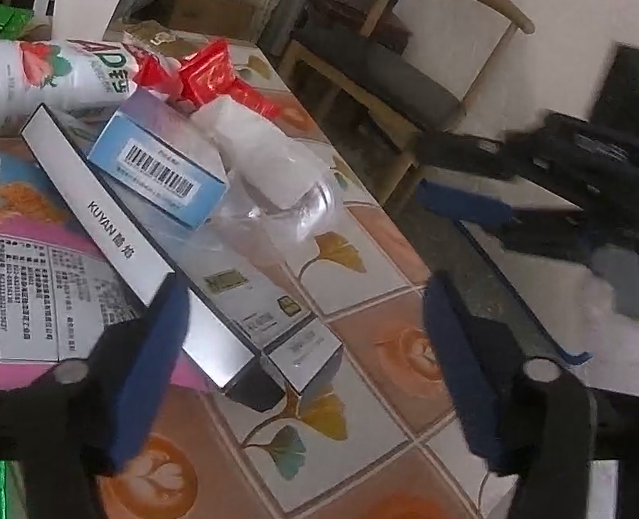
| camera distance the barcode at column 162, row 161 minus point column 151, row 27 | -0.206 m. |
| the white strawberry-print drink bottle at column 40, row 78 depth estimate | 0.251 m. |
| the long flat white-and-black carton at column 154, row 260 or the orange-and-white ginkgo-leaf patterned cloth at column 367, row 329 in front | The long flat white-and-black carton. |
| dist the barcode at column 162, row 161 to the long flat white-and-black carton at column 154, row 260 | 0.052 m. |
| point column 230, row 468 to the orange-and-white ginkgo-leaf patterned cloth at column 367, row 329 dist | 0.144 m. |
